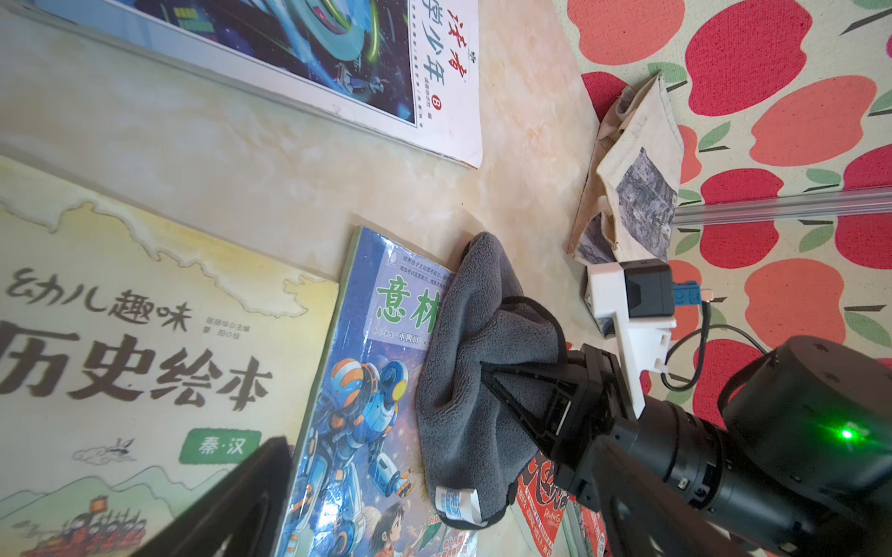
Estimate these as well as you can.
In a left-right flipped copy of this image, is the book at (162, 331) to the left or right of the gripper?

Right.

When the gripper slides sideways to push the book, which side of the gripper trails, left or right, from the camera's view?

Right.

